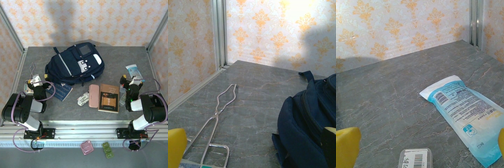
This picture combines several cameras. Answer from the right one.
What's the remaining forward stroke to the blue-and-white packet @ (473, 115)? 10.5 cm
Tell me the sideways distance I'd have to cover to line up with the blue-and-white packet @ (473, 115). Right 7.0 cm
